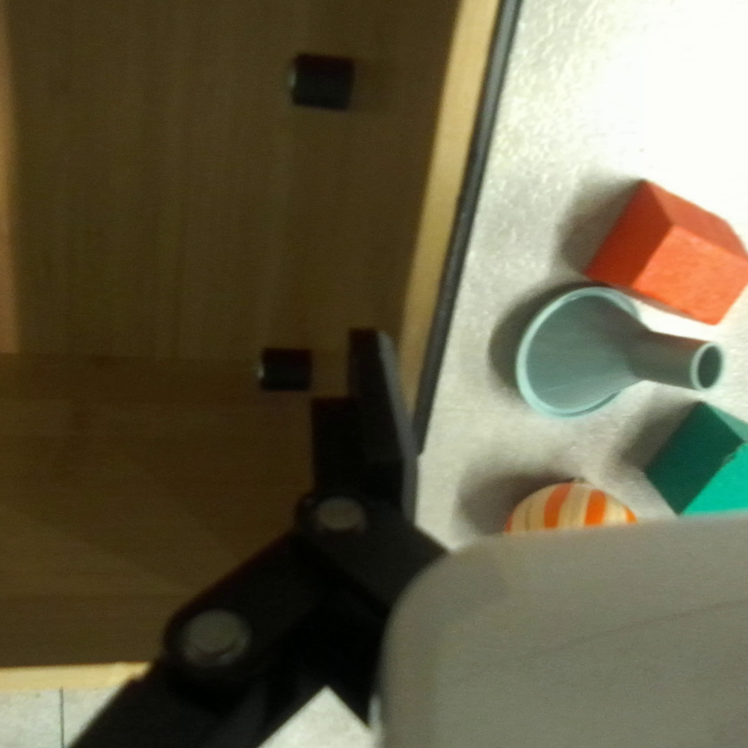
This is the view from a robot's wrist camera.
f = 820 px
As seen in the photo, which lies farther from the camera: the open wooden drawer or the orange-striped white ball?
The orange-striped white ball.
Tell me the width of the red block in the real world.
4.8 centimetres.
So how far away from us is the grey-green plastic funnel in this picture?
30.7 centimetres.
